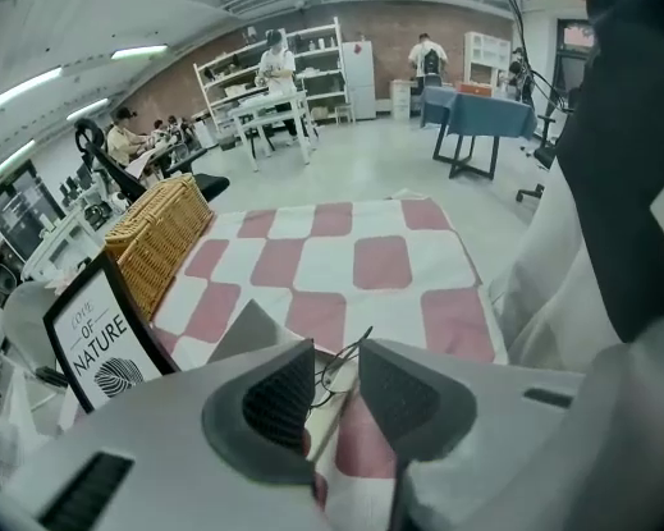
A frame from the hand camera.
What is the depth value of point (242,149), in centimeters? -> 299.0 cm.
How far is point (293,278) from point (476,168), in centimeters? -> 205.7 cm.
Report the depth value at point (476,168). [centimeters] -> 142.2 cm.
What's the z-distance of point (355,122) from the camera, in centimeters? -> 299.5 cm.
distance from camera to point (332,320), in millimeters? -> 203 mm.
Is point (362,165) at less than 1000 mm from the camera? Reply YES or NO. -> NO.
